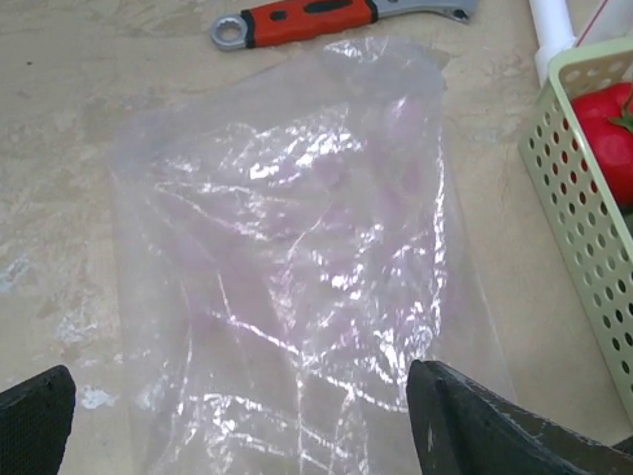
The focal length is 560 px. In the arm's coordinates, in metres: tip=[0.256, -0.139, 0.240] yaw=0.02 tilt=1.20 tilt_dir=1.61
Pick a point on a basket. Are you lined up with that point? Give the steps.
Basket: pixel (592, 229)
Where the gripper would land if lowered vertically: (280, 438)
Offset right in the picture ≈ 0.193 m
Offset up in the picture ≈ 0.117 m
Picture right, in the arm's axes = (cos(yaw), sin(yaw)) = (cos(0.02), sin(0.02)) = (1.000, 0.020)
Picture up, in the arm's axes = (-sin(yaw), cos(yaw)) = (-0.020, 1.000)
Move = offset right × picture right + offset up × picture up = 0.193 × (1.000, 0.020) + 0.117 × (-0.020, 1.000) = (0.191, 0.121) m
Goal = tip + move = (0.256, -0.139) + (0.191, 0.121) = (0.447, -0.018) m
Distance to move = √(0.191² + 0.121²) = 0.226 m
Lined up (within 0.02 m)? 0.226 ≥ 0.02, so no
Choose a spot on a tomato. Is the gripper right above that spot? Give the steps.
Tomato: pixel (627, 117)
Where the gripper would land if lowered vertically: (280, 438)
Offset right in the picture ≈ 0.220 m
Offset up in the picture ≈ 0.185 m
Picture right, in the arm's axes = (cos(yaw), sin(yaw)) = (cos(0.02), sin(0.02)) = (1.000, 0.020)
Picture up, in the arm's axes = (-sin(yaw), cos(yaw)) = (-0.020, 1.000)
Move = offset right × picture right + offset up × picture up = 0.220 × (1.000, 0.020) + 0.185 × (-0.020, 1.000) = (0.216, 0.189) m
Goal = tip + move = (0.256, -0.139) + (0.216, 0.189) = (0.472, 0.050) m
Distance to move = √(0.216² + 0.189²) = 0.287 m
Lined up (within 0.02 m)? 0.287 ≥ 0.02, so no
